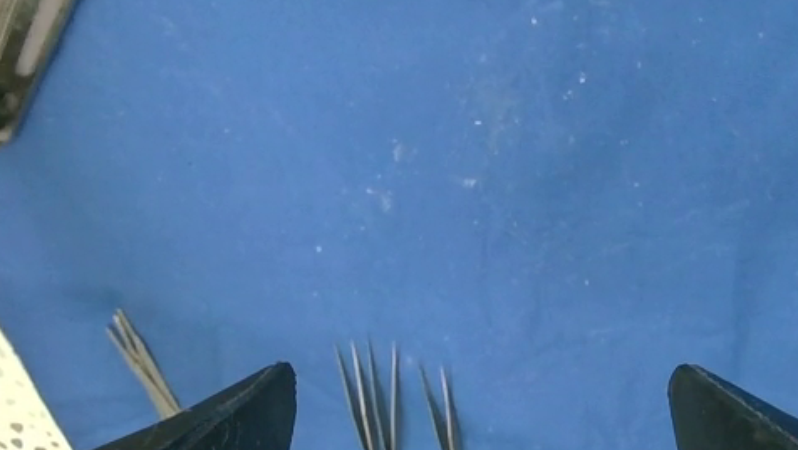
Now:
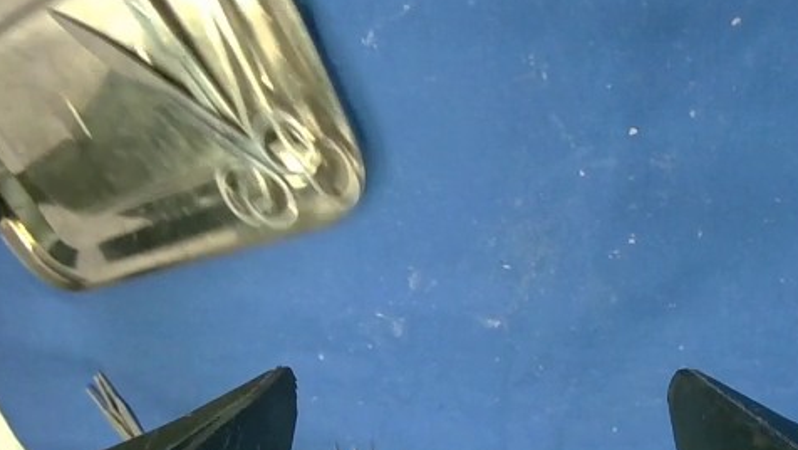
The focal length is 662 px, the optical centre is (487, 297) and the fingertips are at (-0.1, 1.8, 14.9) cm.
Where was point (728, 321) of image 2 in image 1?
[673, 148]
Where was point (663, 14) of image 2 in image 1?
out of view
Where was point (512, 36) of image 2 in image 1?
out of view
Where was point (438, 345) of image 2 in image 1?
[423, 216]
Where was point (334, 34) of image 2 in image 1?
out of view
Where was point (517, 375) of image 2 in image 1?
[494, 236]
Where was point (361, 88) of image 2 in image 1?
out of view
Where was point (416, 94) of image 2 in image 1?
out of view
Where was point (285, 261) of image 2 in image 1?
[281, 147]
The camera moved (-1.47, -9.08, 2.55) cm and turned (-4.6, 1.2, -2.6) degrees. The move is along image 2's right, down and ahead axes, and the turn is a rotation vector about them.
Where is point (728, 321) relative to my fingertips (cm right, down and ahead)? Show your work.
In image 1: (673, 148)
Lens distortion: small
Corrected for the turn = (673, 148) rotated by (4.6, -1.2, 2.6) degrees = (670, 101)
Disparity in y = 101 - 321 = -220 px
Pixels from centre = 101 - 297 = -196 px
Depth = (focal length * move down - pixels from centre * move ahead) / disparity = (662 * (-9.08) - (-196) * 2.55) / (-220) = (-6010.96 - (-499.8)) / (-220) = -5511.16 / (-220) = 25.1 cm
Right of the camera = (x - centre x) * depth / focal length = (728 - 487) * 25.1 / 662 = 9.1 cm
Down from the camera = (y - centre y) * depth / focal length = (321 - 297) * 25.1 / 662 = 0.9 cm
Offset = (right, down, depth) - fingertips = (9.1, 0.9, 25.1) - (-0.1, 1.8, 14.9) = (9.2, -0.9, 10.2) cm
Would closing now pinch that exact spot? no
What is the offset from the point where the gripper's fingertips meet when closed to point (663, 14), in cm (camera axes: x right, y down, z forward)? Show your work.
In image 1: out of view, so can't triangulate
Estimated depth: about 20.2 cm
Right of the camera = (x - centre x) * depth / focal length = (663 - 487) * 20.2 / 662 = 5.4 cm
Down from the camera = (y - centre y) * depth / focal length = (14 - 297) * 20.2 / 662 = -8.6 cm
Offset = (right, down, depth) - fingertips = (5.4, -8.6, 20.2) - (-0.1, 1.8, 14.9) = (5.5, -10.4, 5.3) cm
Would closing now pinch that exact spot? no
